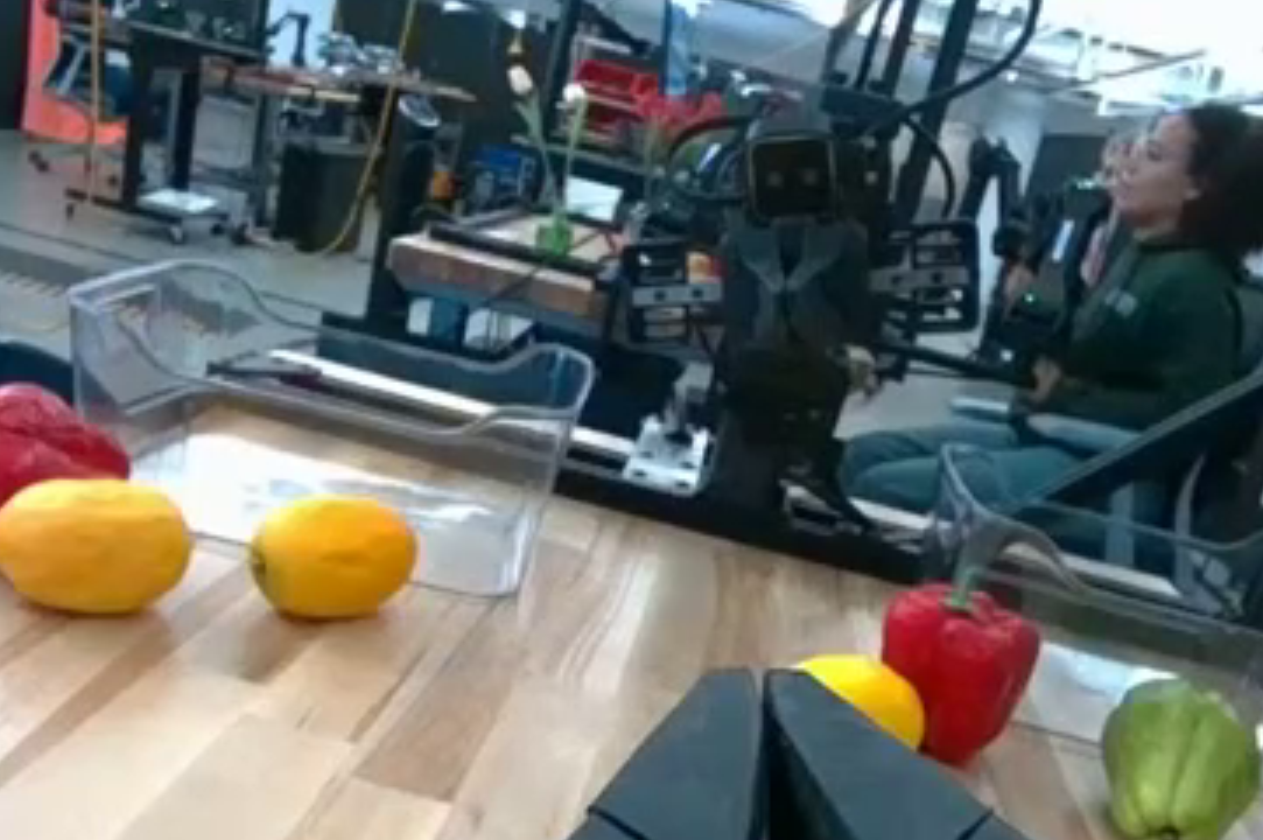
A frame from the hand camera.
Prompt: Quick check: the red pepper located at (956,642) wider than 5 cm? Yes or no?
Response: Yes.

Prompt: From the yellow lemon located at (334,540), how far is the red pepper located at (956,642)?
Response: 28.5 cm.

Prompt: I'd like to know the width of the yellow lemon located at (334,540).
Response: 7.3 cm.

